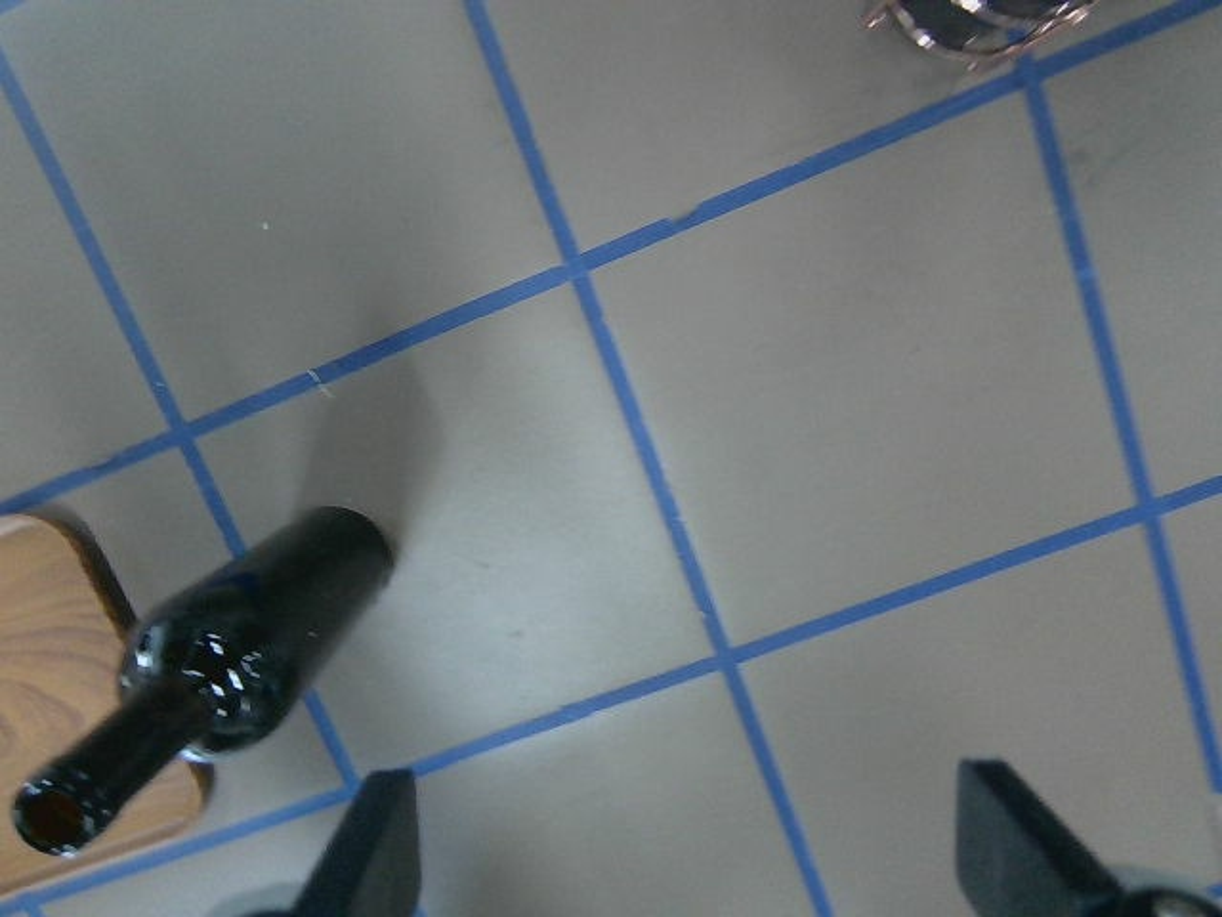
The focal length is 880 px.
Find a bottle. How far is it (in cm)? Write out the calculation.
Position in the image: (226, 654)
Edge pixels: (155, 609), (240, 748)
Span in pixels = sqrt((240 - 155)^2 + (748 - 609)^2) = 163 px
Physical span ≈ 6.7 cm
Depth = focal length * physical span / span in pixels = 880 * 6.7 / 163 = 36.2 cm
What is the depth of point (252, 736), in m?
0.348
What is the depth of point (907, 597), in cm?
49.8
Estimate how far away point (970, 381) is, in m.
0.470
